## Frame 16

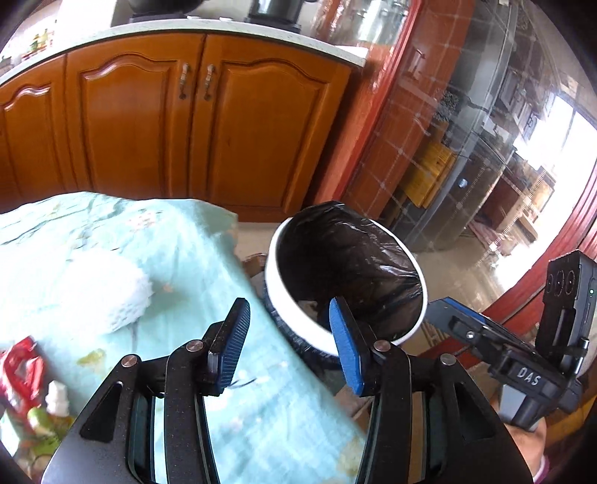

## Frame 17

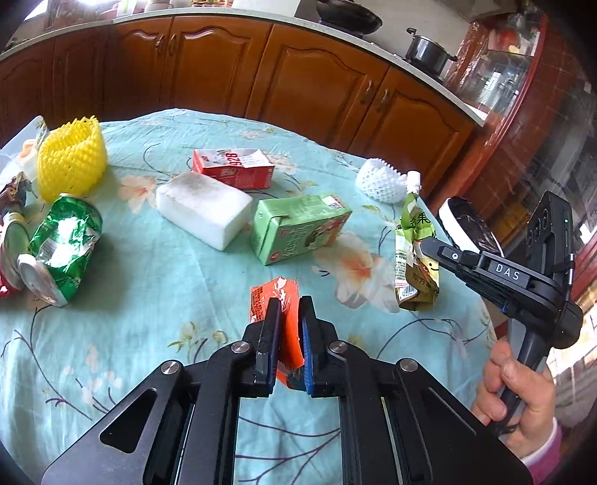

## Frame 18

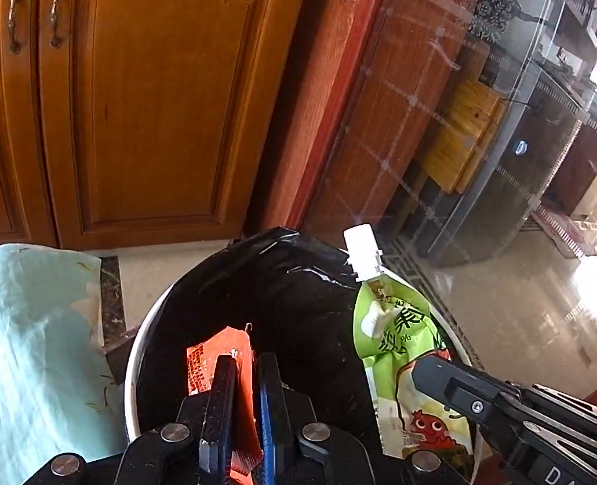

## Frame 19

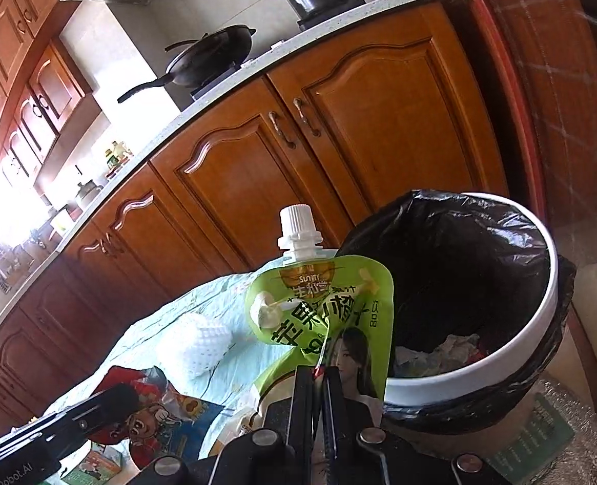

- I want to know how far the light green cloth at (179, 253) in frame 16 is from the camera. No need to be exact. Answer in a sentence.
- I'd estimate 24 centimetres.
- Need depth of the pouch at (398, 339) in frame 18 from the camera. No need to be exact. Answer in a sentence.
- I'd say 16 centimetres.
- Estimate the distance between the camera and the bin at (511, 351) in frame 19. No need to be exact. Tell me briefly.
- Roughly 14 centimetres.
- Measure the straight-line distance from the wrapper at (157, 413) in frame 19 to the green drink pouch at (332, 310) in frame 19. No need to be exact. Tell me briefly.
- Around 12 centimetres, point to point.
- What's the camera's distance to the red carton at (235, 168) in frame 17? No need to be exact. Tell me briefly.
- Around 23 centimetres.
